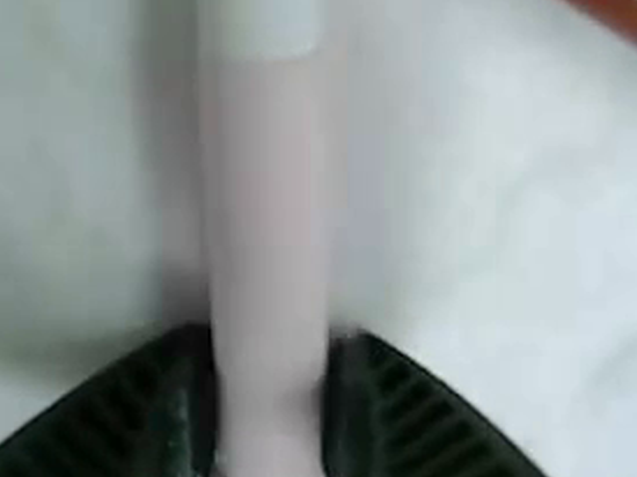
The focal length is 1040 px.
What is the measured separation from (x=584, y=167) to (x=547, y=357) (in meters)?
0.027

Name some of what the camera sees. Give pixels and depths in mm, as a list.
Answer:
- pink pen [262,156]: 115 mm

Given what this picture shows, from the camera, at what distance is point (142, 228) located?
126 mm

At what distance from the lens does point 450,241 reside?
133 mm

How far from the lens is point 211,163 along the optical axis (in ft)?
0.385

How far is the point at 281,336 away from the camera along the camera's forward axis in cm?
12.1

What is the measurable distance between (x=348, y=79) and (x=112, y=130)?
2.8 centimetres

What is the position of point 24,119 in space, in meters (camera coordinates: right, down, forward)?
(-0.033, -0.014, 0.118)

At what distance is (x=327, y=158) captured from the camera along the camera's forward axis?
12.7 cm

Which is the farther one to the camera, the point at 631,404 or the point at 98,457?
the point at 631,404

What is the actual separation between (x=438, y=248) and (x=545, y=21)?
3.1cm

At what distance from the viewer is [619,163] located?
5.25 inches

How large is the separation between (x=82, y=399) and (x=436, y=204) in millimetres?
49

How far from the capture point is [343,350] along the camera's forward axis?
124mm

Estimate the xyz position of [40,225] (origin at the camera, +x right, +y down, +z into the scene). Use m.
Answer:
(-0.033, -0.002, 0.123)

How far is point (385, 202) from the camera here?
130 millimetres
